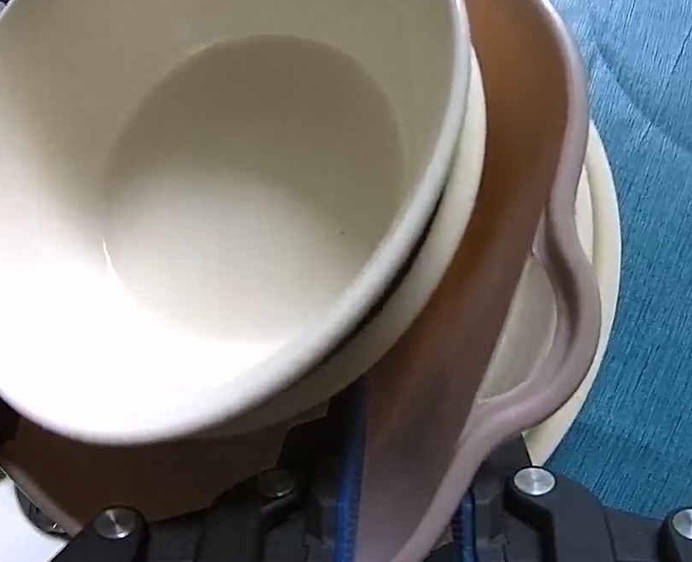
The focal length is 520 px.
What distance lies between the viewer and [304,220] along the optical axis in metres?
0.11

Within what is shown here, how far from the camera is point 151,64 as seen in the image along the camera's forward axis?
12.3 cm

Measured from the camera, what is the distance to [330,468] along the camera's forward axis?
8.4 cm

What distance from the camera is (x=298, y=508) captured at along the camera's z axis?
8.0 cm

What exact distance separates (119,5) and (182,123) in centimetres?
3.6

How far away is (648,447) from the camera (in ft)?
0.46

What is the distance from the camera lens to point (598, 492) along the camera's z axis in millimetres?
140

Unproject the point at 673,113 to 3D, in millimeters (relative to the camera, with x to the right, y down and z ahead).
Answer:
(118, -60, 155)

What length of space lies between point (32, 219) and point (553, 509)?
0.12m

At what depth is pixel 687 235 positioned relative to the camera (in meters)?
0.15

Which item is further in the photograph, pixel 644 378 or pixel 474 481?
pixel 644 378

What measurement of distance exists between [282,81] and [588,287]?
0.09 m

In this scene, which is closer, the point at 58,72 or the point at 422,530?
the point at 422,530

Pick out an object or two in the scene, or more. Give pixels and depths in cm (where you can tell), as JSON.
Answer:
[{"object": "pink plate", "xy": [533, 148]}, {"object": "cream bowl", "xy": [210, 199], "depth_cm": 12.0}]

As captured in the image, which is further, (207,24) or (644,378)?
(644,378)

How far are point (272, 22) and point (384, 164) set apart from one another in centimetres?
4.9

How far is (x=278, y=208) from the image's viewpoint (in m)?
0.12

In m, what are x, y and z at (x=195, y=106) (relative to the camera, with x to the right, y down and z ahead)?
(-0.039, -0.044, 0.125)
